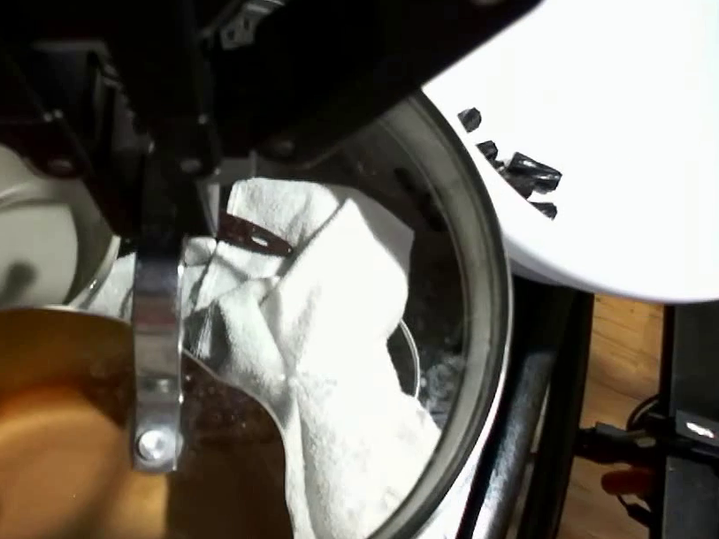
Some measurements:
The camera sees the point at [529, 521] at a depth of 518 millimeters.
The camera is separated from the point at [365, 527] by 365 millimeters.
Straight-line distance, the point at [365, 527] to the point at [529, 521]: 204 millimeters.
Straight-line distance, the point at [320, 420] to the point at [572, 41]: 331 millimeters.
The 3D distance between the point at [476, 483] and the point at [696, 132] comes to 283 millimeters.
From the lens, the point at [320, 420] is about 360 millimeters away.
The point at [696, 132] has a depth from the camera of 474 millimeters.
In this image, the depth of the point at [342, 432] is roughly 364 millimeters.
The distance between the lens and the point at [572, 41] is 491 millimeters.
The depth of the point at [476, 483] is 439 millimeters.
